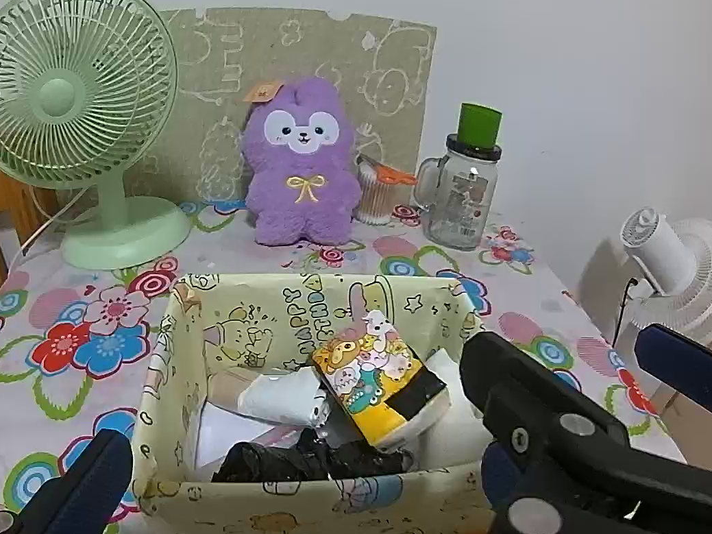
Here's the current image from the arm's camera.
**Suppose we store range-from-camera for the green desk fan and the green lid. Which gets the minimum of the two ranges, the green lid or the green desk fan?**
the green desk fan

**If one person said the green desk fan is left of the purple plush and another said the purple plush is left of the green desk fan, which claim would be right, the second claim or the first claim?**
the first claim

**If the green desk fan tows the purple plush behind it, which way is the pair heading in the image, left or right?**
left

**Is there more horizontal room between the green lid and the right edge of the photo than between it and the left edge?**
no

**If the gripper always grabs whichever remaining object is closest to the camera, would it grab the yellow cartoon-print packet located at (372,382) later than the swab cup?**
no

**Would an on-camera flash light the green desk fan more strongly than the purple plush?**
yes

